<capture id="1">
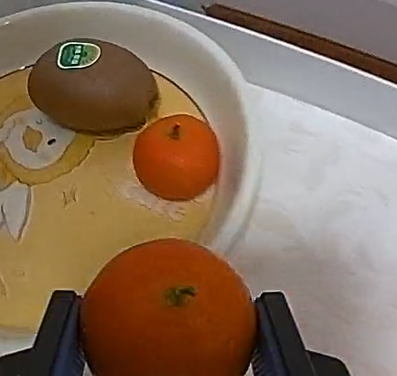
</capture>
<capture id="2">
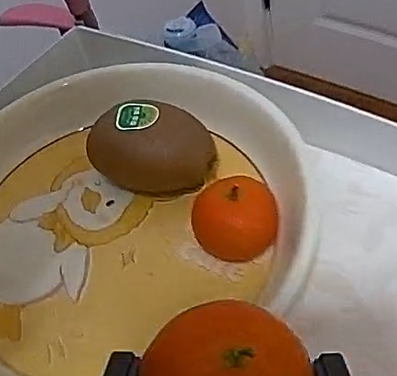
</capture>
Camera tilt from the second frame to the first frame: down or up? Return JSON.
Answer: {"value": "down"}
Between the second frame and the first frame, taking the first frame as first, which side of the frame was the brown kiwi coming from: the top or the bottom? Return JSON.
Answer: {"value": "the top"}
